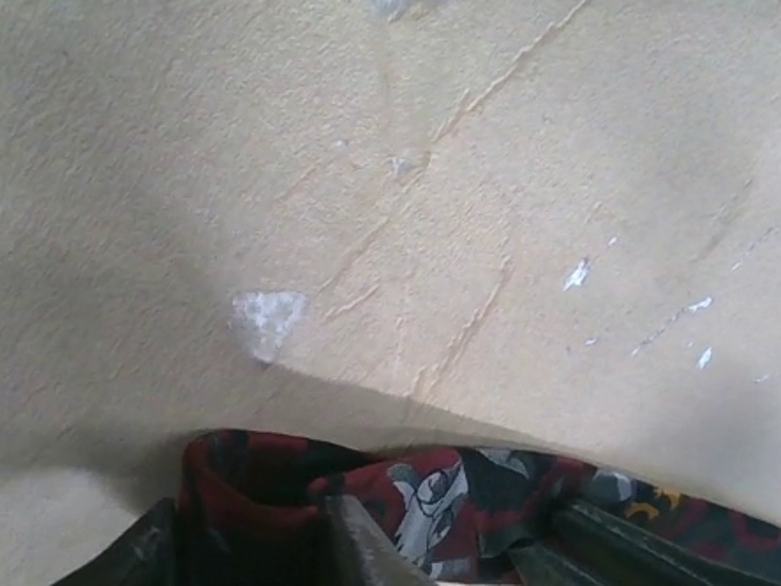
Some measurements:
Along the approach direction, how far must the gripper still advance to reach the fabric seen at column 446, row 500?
2.7 cm.
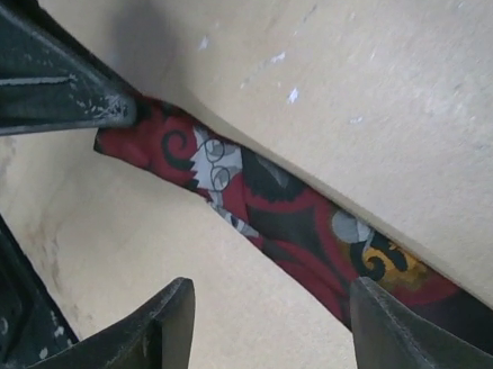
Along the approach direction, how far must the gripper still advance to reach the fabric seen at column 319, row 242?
5.0 cm.
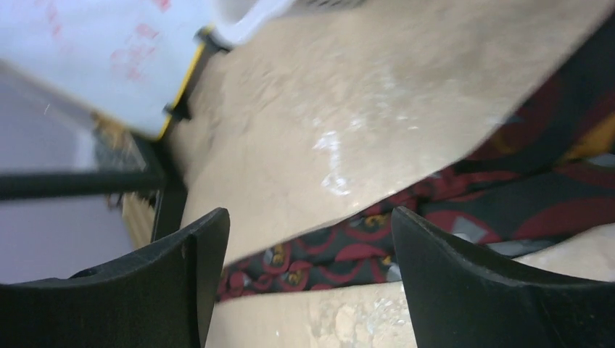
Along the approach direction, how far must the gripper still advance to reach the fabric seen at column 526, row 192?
1.9 cm.
